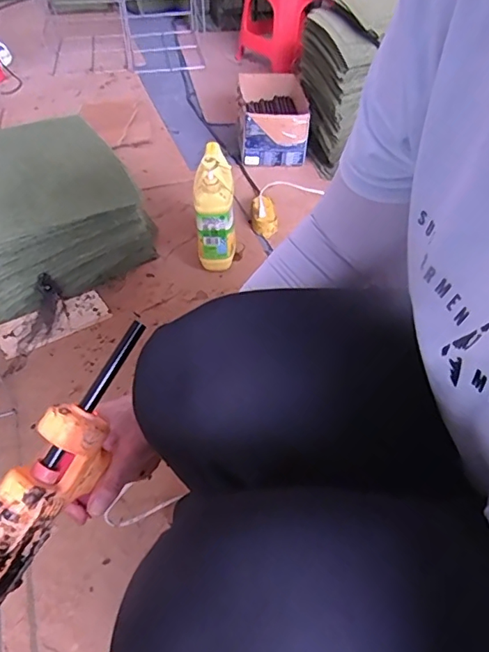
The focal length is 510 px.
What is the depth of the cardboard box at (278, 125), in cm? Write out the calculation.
Endpoints: (273, 73), (273, 166)
True size ~ 26.2 cm
Size in pixels = 166 - 73 = 93 px
Depth = focal length * true size / size in pixels = 510 * 26.2 / 93 = 143.7 cm
